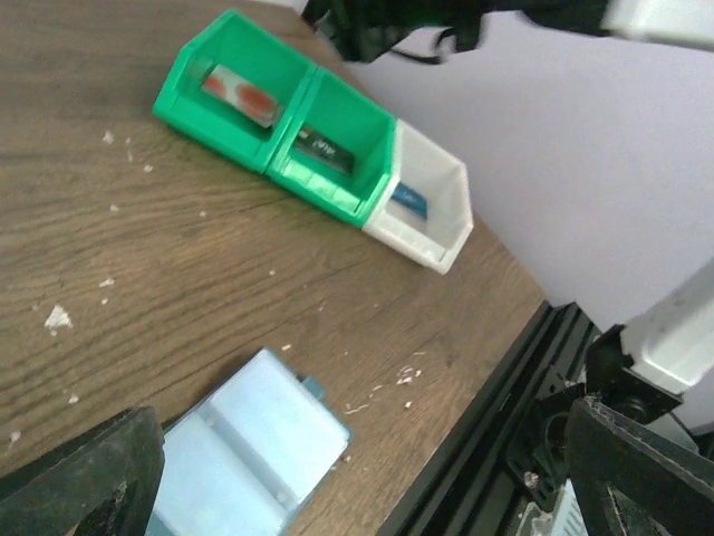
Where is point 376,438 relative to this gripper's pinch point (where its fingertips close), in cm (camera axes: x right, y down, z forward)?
(1.2, 10.9, 28.2)

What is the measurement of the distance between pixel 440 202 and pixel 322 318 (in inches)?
11.01

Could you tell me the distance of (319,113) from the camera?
0.585 m

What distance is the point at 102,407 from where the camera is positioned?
0.276m

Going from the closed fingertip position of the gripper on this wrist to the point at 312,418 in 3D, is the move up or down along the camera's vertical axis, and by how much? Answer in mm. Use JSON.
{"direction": "down", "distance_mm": 74}

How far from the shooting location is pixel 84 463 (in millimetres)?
70

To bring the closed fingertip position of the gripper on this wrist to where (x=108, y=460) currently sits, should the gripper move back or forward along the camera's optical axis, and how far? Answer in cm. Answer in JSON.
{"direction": "back", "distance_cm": 1.9}

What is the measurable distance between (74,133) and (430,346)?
40.3 centimetres

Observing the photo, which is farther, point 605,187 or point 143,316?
point 605,187

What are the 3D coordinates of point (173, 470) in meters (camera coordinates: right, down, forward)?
(-0.115, 0.121, 0.264)

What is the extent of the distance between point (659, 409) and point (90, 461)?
466 millimetres

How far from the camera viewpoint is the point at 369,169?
0.536 meters

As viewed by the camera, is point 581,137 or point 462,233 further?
point 581,137

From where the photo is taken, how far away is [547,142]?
696 millimetres

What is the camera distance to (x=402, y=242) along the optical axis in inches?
20.04

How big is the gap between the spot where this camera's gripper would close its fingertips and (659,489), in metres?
0.054

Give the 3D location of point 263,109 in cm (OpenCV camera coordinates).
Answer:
(-12.2, -20.2, 54.3)

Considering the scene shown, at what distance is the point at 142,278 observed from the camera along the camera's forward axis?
13.46 inches

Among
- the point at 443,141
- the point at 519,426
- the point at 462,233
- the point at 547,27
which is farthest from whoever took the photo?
the point at 443,141

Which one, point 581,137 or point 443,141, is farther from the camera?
point 443,141

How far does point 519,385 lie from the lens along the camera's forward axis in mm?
533

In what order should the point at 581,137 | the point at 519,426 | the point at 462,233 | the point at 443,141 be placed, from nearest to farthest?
1. the point at 519,426
2. the point at 462,233
3. the point at 581,137
4. the point at 443,141

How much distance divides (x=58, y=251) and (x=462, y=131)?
2.123 ft

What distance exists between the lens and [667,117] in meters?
0.599

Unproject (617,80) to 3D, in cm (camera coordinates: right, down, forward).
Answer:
(36.7, -27.3, 61.9)

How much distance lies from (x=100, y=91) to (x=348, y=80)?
1.459ft

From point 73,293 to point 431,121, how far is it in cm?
65.9
